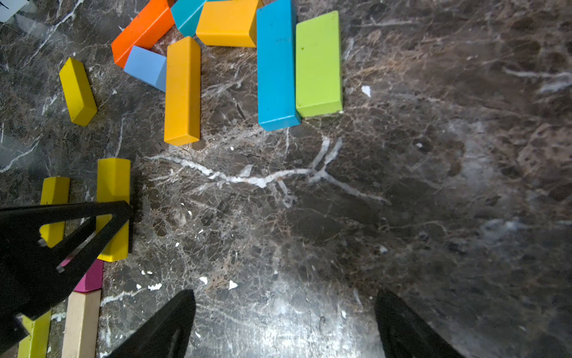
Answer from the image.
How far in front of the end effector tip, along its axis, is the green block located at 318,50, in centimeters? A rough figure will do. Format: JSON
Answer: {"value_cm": 10}
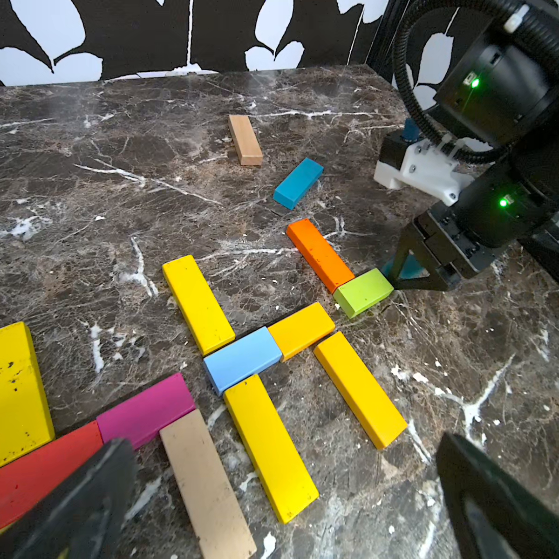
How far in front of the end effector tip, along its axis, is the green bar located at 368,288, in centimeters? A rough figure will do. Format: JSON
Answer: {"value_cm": 23}
